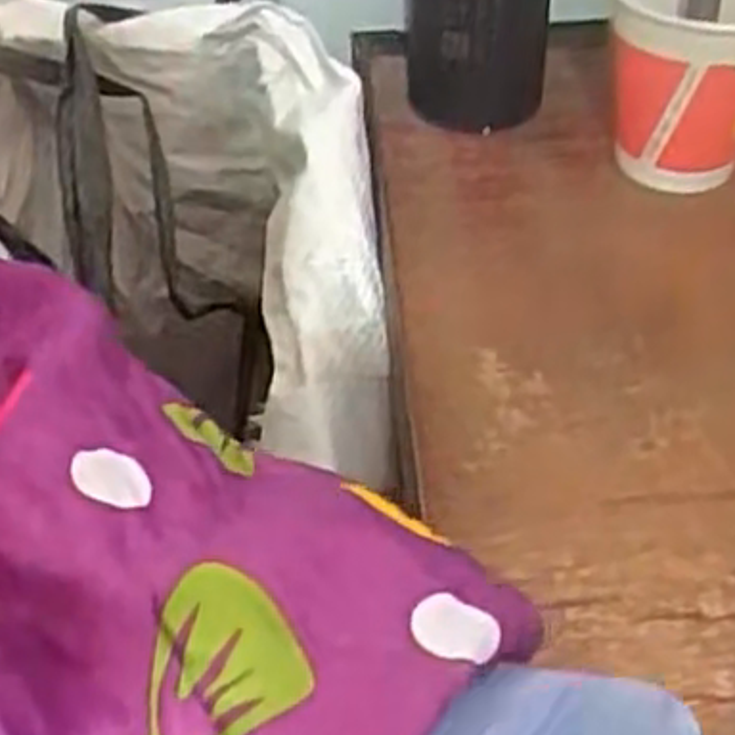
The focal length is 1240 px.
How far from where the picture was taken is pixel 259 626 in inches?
8.46

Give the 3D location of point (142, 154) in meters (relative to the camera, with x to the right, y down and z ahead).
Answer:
(-0.109, -0.103, 0.593)

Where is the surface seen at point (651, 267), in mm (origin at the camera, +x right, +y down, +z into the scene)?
(117, -42, 510)

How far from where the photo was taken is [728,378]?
455 millimetres

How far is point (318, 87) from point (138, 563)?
1.202 feet

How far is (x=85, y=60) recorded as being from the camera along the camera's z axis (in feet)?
1.813

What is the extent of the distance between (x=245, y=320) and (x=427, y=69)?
16.1 centimetres

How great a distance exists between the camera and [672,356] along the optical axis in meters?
0.465

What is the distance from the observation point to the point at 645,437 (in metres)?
0.432

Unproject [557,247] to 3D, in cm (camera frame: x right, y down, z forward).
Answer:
(8.0, -5.1, 52.2)

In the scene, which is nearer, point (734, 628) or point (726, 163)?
point (734, 628)

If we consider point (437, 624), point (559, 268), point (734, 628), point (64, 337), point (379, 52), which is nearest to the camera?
point (437, 624)

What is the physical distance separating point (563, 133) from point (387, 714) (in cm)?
41.8

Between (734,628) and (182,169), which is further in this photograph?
(182,169)

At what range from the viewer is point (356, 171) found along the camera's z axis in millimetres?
532

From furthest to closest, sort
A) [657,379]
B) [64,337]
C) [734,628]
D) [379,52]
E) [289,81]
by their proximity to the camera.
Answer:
[379,52]
[289,81]
[657,379]
[734,628]
[64,337]

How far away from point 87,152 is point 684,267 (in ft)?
0.913

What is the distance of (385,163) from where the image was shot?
1.847 ft

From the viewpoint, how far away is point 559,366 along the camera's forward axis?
0.458 meters

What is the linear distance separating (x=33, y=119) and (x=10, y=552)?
0.414 meters

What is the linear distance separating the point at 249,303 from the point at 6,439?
16.35 inches

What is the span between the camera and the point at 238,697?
211mm

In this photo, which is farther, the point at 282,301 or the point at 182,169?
the point at 182,169
